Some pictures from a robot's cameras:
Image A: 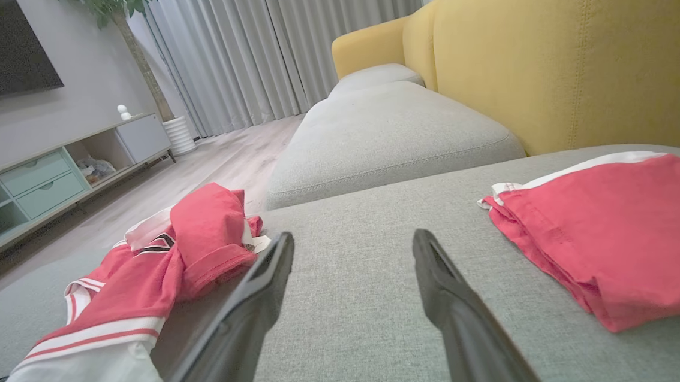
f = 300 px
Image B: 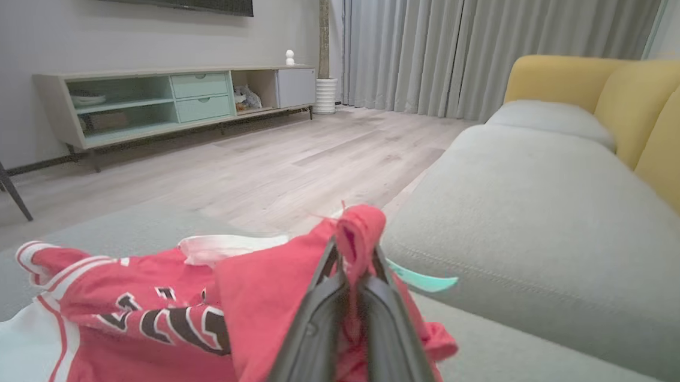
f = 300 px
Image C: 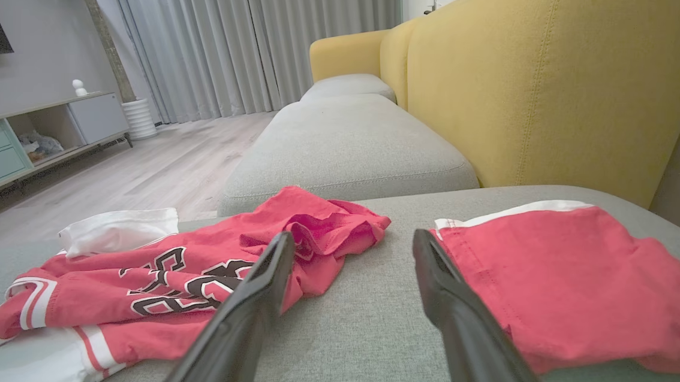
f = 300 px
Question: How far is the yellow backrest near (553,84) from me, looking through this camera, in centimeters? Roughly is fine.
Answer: Around 46 centimetres.

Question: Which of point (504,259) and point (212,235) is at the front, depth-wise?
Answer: Should be point (504,259).

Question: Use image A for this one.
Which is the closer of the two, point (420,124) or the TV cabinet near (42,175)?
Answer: The closer one is point (420,124).

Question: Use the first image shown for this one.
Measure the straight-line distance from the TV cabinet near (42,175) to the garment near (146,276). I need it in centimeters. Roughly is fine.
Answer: Roughly 226 centimetres.

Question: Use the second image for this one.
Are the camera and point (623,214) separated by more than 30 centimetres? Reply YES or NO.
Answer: YES

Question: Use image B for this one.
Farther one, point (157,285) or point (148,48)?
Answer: Probably point (148,48).

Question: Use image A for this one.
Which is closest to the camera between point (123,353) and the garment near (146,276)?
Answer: It's point (123,353).

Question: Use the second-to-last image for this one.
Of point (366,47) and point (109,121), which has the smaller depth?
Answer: Going with point (109,121).

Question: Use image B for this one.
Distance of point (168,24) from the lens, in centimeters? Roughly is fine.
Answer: About 212 centimetres.

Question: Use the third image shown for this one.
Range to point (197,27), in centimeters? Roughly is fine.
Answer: I'd estimate 332 centimetres.

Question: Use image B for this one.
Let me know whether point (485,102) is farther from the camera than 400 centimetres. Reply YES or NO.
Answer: NO

